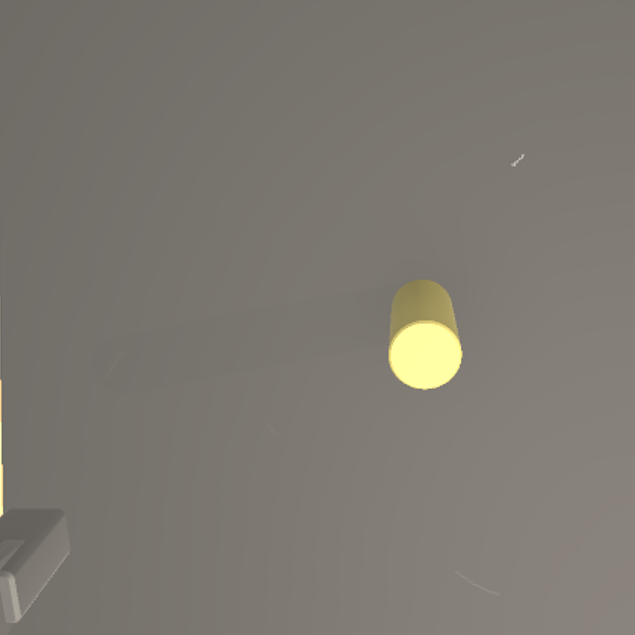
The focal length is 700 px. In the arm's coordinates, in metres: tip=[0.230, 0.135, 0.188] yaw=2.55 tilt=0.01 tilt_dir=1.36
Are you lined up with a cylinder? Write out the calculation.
Cylinder: at (424, 336)
Spot straight below the gripper: (408, 269)
Error right in the picture ≈ 0.005 m
Error up in the picture ≈ -0.009 m
Picture right, in the arm's axes = (cos(yaw), sin(yaw)) = (cos(2.55), sin(2.55)) = (-0.830, 0.558)
Picture up, in the arm's axes = (-sin(yaw), cos(yaw)) = (-0.558, -0.830)
Move = error right · picture right + error up · picture up = 0.005 · (-0.830, 0.558) + (-0.009) · (-0.558, -0.830) = (0.001, 0.010) m
Goal = tip + move = (0.230, 0.135) + (0.001, 0.010) = (0.231, 0.145) m
Length of the move = √(0.001² + 0.010²) = 0.010 m
Lined up (within 0.02 m)? 0.010 < 0.02, so yes
